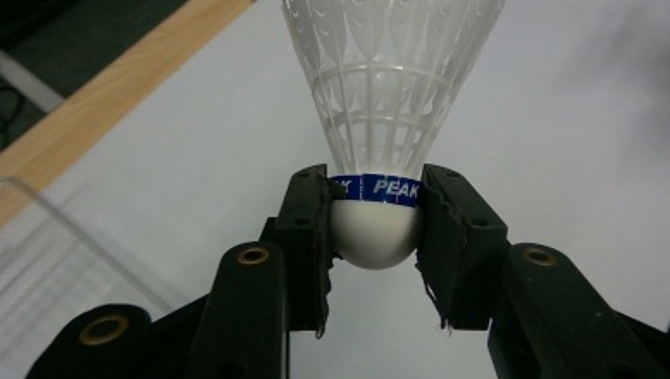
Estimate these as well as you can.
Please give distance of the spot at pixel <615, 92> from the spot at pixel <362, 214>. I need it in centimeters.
About 32 centimeters
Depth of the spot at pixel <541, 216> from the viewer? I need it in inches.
About 10 inches
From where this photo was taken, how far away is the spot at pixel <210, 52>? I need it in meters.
About 0.37 meters
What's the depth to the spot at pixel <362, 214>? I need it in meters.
About 0.09 meters
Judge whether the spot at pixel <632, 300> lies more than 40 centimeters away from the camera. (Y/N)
N
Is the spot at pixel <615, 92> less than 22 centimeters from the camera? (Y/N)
N
